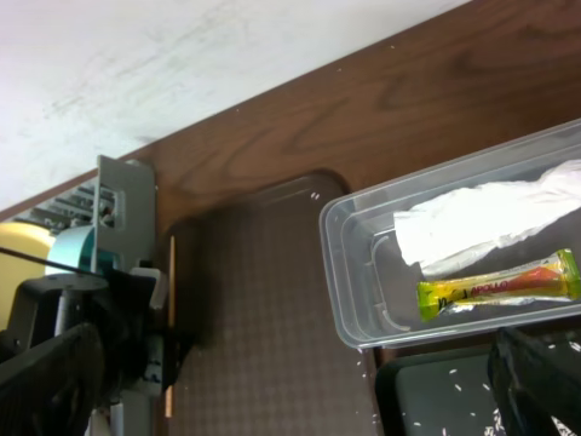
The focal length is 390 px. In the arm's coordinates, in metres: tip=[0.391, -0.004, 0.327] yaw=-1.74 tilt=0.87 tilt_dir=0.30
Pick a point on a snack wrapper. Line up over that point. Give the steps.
Snack wrapper: at (545, 280)
Spot straight below the gripper: (456, 352)
Error right in the picture ≈ 0.081 m
Error up in the picture ≈ 0.060 m
Picture right, in the arm's axes = (cos(yaw), sin(yaw)) = (cos(-1.74), sin(-1.74)) = (-0.168, -0.986)
Picture up, in the arm's axes = (-sin(yaw), cos(yaw)) = (0.986, -0.168)
Move = error right × picture right + error up × picture up = 0.081 × (-0.168, -0.986) + 0.060 × (0.986, -0.168) = (0.046, -0.090) m
Target = tip + move = (0.391, -0.004) + (0.046, -0.090) = (0.437, -0.094) m
Length of the move = √(0.046² + (-0.090)²) = 0.101 m
Lined up before the move (within 0.02 m)? 0.101 ≥ 0.02, so no
